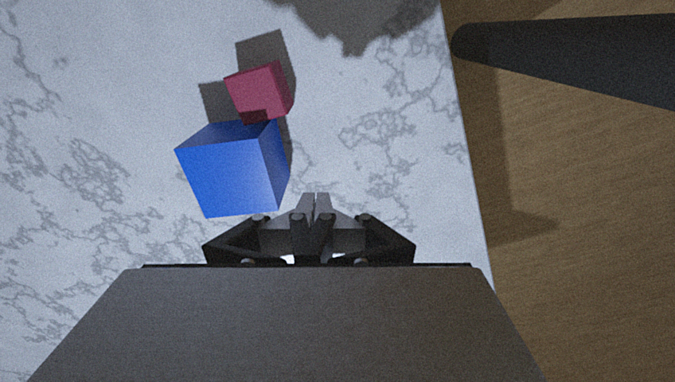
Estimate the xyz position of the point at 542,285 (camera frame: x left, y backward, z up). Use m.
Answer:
(-0.953, -1.269, -0.439)

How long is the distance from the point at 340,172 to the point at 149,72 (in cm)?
16.9

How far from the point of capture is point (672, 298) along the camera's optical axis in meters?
1.312

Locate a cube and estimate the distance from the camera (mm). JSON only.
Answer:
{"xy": [259, 92], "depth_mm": 183}

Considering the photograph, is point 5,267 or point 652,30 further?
point 5,267

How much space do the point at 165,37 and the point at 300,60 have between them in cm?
9.8

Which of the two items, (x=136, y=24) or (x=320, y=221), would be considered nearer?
(x=320, y=221)

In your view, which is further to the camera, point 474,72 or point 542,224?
point 542,224

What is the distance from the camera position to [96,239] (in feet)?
0.966

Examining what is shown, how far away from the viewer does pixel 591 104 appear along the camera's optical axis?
0.850 m

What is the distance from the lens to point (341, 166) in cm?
24.8

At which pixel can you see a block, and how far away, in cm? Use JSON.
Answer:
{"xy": [236, 168], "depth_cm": 18.6}

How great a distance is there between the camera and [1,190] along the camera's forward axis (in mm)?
263

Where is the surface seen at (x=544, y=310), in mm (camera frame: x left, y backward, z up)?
(-1036, -1363, -598)

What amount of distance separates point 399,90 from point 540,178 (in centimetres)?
102.9

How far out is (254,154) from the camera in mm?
181

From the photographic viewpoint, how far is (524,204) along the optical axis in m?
1.042

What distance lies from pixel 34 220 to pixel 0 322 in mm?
226

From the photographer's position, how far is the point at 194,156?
0.182 metres
